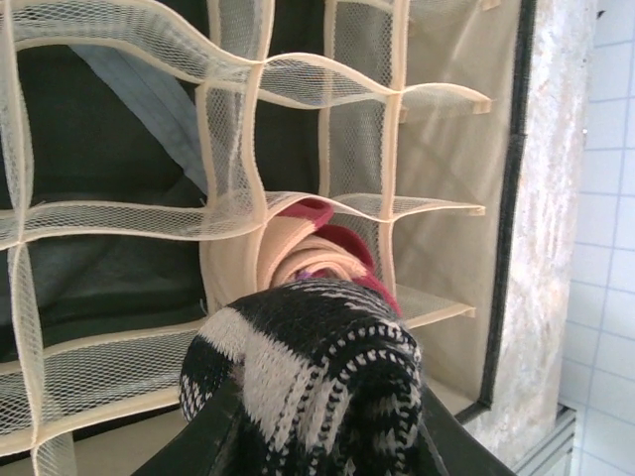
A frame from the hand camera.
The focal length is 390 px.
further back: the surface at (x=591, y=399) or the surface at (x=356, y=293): the surface at (x=591, y=399)
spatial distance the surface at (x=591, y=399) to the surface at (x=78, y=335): 74 cm
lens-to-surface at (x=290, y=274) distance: 17 cm
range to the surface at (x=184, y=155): 22 cm
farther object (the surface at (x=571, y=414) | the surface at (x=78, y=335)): the surface at (x=571, y=414)
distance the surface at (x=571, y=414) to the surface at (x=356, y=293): 75 cm
